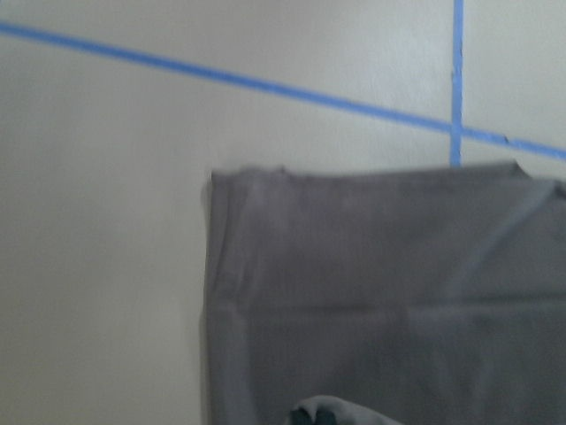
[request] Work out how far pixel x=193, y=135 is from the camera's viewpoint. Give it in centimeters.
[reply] Maybe 33.2 centimeters.
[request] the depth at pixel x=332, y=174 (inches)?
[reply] The camera is 13.4 inches from pixel x=332, y=174.
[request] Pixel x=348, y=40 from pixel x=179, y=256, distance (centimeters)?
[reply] I get 24.5 centimeters.
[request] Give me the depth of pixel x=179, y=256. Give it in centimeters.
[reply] It's about 30.6 centimeters away.
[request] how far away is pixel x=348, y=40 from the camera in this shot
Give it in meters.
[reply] Roughly 0.376 meters.
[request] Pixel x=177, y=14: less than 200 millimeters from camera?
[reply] No
